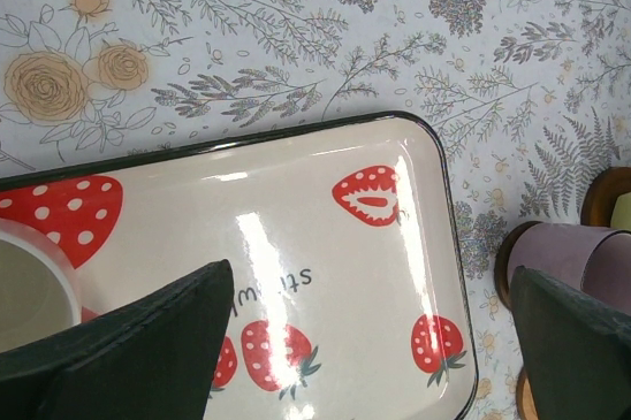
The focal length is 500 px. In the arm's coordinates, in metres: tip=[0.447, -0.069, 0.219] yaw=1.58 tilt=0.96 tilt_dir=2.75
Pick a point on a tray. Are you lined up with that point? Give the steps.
Tray: pixel (313, 201)
Where the gripper would land if lowered straight down: (223, 240)
Offset right in the image ≈ 0.062 m
Offset up in the image ≈ 0.026 m
Image right, in the arm's axes = (cos(yaw), sin(yaw)) = (cos(1.58), sin(1.58)) = (-0.009, 1.000)
Image up, in the arm's axes = (-sin(yaw), cos(yaw)) = (-1.000, -0.009)
Move = offset right · image right + offset up · image up = 0.062 · (-0.009, 1.000) + 0.026 · (-1.000, -0.009) = (-0.027, 0.062) m
Target = tip + move = (0.447, -0.069) + (-0.027, 0.062) = (0.420, -0.007) m
Length of the move = √((-0.027)² + 0.062²) = 0.068 m
Lined up (within 0.02 m)? 0.068 ≥ 0.02, so no
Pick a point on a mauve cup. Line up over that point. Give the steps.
Mauve cup: pixel (615, 252)
Where the gripper would land if lowered straight down: (223, 240)
Offset right in the image ≈ 0.305 m
Offset up in the image ≈ -0.014 m
Image right, in the arm's axes = (cos(yaw), sin(yaw)) = (cos(1.58), sin(1.58)) = (-0.009, 1.000)
Image up, in the arm's axes = (-sin(yaw), cos(yaw)) = (-1.000, -0.009)
Move = offset right · image right + offset up · image up = 0.305 · (-0.009, 1.000) + (-0.014) · (-1.000, -0.009) = (0.011, 0.305) m
Target = tip + move = (0.447, -0.069) + (0.011, 0.305) = (0.458, 0.236) m
Length of the move = √(0.011² + 0.305²) = 0.305 m
Lined up before the move (within 0.02 m)? 0.305 ≥ 0.02, so no
